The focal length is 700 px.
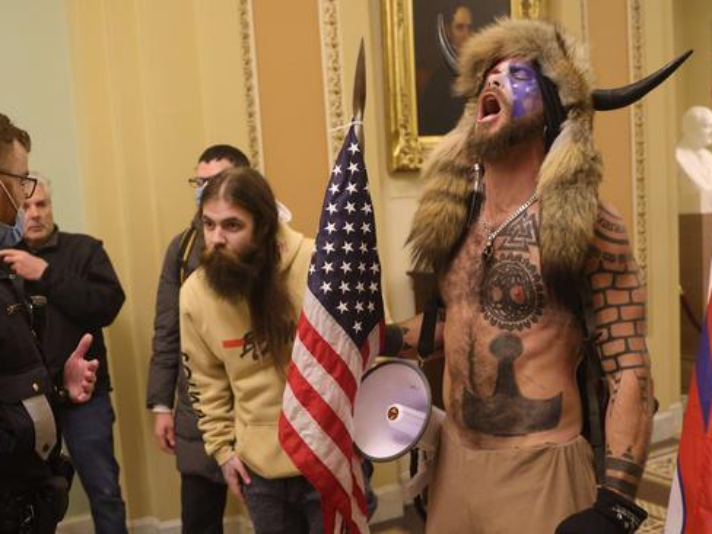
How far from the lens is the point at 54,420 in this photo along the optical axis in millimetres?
2072

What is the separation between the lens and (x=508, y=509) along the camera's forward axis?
1.71 meters

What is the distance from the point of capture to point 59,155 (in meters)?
3.87

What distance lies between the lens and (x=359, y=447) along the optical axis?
6.45ft

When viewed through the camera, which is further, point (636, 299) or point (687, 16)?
point (687, 16)

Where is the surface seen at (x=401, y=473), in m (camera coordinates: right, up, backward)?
(0.27, -1.23, -4.15)

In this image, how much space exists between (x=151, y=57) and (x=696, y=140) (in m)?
4.70

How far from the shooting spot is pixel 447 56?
214 centimetres

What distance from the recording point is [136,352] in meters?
3.74

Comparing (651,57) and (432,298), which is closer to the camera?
(432,298)

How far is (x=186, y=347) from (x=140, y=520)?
1.82 m

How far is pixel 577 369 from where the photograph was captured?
1787mm

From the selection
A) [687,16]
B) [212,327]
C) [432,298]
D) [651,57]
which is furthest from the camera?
[687,16]

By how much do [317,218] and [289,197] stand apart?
191 millimetres

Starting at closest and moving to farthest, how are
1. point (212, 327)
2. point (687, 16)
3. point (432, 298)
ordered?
point (432, 298) → point (212, 327) → point (687, 16)

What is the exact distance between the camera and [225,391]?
248 cm

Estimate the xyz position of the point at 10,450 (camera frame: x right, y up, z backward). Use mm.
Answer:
(-950, -504, -1933)

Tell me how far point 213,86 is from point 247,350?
5.86 ft

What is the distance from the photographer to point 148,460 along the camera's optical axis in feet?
12.3

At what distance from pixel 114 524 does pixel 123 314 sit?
1080 mm

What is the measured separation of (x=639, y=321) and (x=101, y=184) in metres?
3.05

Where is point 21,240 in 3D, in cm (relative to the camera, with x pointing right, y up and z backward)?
(-156, 13, -328)

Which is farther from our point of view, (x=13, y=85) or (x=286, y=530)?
(x=13, y=85)
